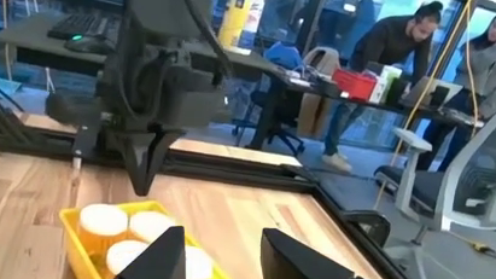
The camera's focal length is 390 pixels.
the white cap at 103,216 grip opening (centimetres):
4.3
